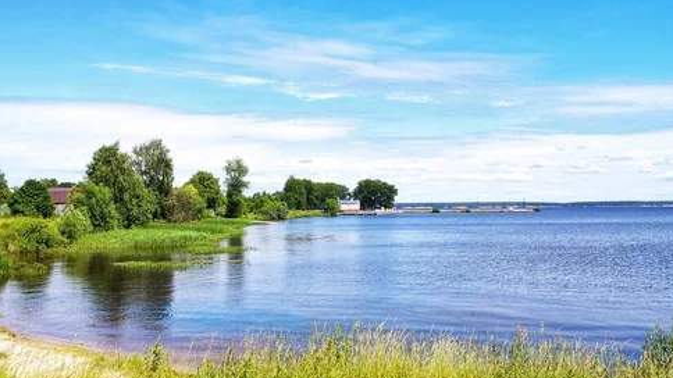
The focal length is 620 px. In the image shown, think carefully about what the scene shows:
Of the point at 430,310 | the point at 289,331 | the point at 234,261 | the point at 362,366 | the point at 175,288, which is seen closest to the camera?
the point at 362,366

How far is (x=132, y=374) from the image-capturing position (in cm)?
1343

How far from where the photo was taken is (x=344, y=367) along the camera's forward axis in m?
13.1

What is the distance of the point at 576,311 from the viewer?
1265 inches

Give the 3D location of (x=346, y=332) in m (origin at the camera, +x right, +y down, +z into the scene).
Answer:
(0.43, 5.98, 25.78)

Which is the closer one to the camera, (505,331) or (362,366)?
(362,366)

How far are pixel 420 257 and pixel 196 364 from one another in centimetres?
4467

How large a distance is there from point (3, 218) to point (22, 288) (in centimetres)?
3352

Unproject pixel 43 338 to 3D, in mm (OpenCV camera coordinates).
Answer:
(-11882, 6073, 25022)

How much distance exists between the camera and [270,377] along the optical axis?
39.9 feet

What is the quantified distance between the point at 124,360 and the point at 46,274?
33.4m

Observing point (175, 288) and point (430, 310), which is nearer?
point (430, 310)

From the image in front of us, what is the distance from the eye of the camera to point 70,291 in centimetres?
3777

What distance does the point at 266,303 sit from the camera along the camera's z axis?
113 feet

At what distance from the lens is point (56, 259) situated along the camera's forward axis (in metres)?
57.6

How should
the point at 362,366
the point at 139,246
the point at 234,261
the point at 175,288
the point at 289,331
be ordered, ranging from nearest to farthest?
the point at 362,366
the point at 289,331
the point at 175,288
the point at 234,261
the point at 139,246

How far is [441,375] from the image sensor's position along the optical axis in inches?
509

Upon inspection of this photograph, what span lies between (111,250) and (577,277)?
151 ft

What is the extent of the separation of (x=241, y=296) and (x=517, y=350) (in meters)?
24.6

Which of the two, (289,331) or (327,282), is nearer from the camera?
(289,331)

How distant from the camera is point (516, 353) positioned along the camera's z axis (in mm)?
14156

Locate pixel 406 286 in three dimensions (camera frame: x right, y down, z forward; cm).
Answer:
(466, 653, 4135)

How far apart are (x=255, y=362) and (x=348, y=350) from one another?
8.69 feet
